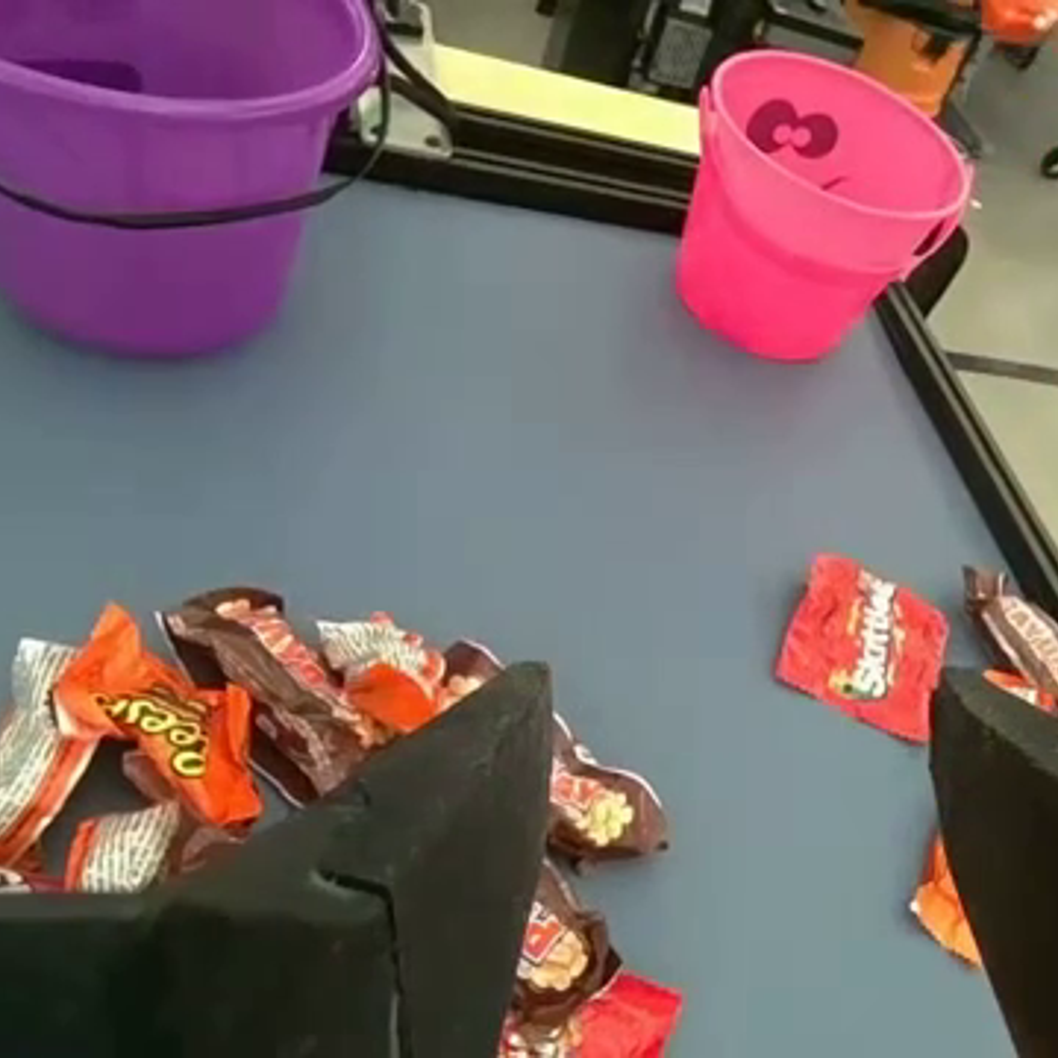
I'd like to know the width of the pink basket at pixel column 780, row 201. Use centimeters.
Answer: Around 12.1 cm across.
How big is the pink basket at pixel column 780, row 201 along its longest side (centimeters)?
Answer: About 17.2 cm.
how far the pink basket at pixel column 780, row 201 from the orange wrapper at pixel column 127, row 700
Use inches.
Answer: Around 14.0 in.
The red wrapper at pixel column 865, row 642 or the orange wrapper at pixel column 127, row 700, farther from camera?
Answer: The red wrapper is farther.
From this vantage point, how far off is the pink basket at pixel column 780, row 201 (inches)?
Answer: Roughly 18.2 in.
